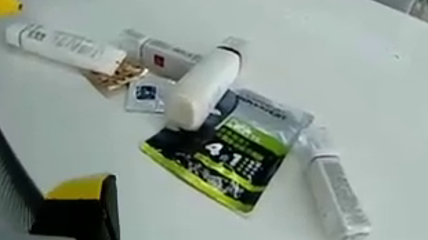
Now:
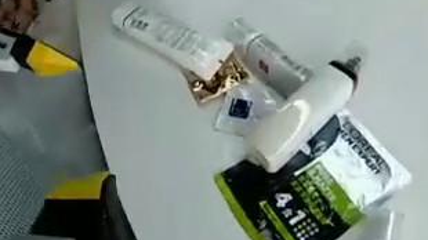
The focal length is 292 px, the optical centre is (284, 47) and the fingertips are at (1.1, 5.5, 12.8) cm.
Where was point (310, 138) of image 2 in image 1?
[216, 104]
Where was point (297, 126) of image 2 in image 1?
[206, 90]
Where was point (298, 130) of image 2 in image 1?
[207, 94]
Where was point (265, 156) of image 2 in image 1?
[192, 106]
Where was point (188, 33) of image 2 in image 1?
[85, 42]
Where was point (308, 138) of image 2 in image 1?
[214, 104]
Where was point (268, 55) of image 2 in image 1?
[161, 51]
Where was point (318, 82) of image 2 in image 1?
[208, 62]
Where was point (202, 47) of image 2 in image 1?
[100, 51]
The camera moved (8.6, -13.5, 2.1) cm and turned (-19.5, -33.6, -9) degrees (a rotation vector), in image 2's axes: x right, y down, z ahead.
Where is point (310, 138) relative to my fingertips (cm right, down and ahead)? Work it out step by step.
Match in image 1: (216, 104)
Lens distortion: small
With the camera's turn undone = (216, 104) rotated by (19.5, 33.6, 9) degrees = (394, 4)
Parallax in y = 4 − 138 = -134 px
Pixels from centre = 4 − 47 = -43 px
Depth = (focal length × move down − pixels from centre × move ahead) / parallax = (292 × (-13.5) − (-43) × 2.1) / (-134) = (-3942 − (-90.3)) / (-134) = -3851.7 / (-134) = 28.7 cm
Right of the camera ≈ 2.7 cm
Down from the camera ≈ 9.2 cm
Offset = (right, down, depth) − fingertips = (2.7, 9.2, 28.7) − (1.1, 5.5, 12.8) = (1.6, 3.7, 15.9) cm
Between the fingers? no
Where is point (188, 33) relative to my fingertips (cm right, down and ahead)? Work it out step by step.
Match in image 1: (85, 42)
Lens distortion: significant, but it mostly cancels in the depth
With the camera's turn undone = (85, 42) rotated by (19.5, 33.6, 9) degrees = (286, -70)
Parallax in y = -70 − 33 = -103 px
Pixels from centre = -70 − 47 = -117 px
Depth = (focal length × move down − pixels from centre × move ahead) / parallax = (292 × (-13.5) − (-117) × 2.1) / (-103) = (-3942 − (-245.7)) / (-103) = -3696.3 / (-103) = 35.9 cm
Right of the camera ≈ -12.2 cm
Down from the camera ≈ -1.8 cm
Offset = (right, down, depth) − fingertips = (-12.2, -1.8, 35.9) − (1.1, 5.5, 12.8) = (-13.3, -7.3, 23.1) cm
Between the fingers? no
